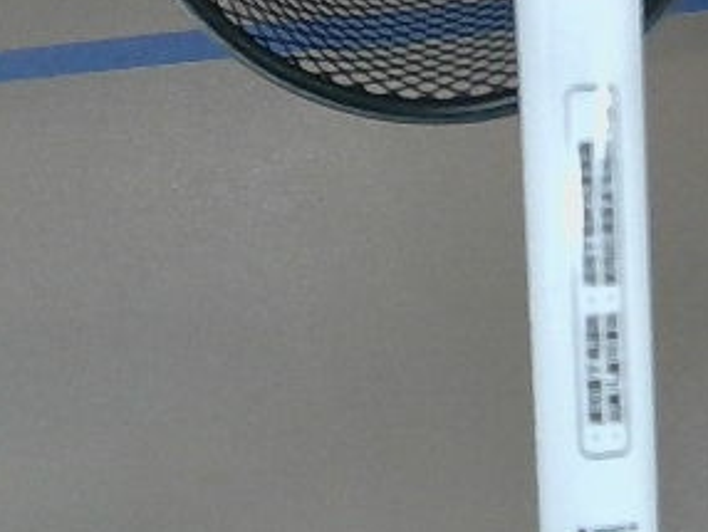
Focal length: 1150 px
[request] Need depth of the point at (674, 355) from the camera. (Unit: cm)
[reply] Somewhere near 39.9 centimetres.
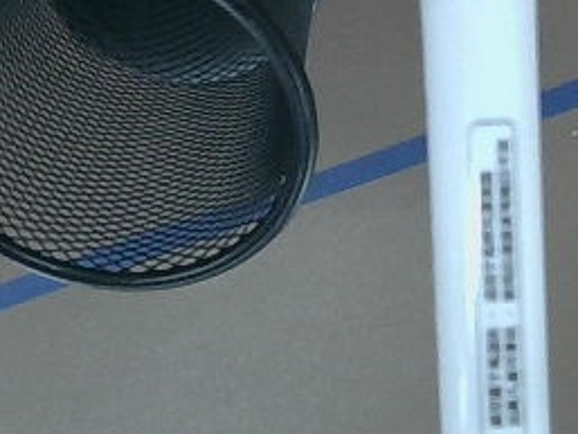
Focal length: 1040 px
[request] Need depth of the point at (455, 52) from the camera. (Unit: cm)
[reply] Somewhere near 12.3 centimetres.
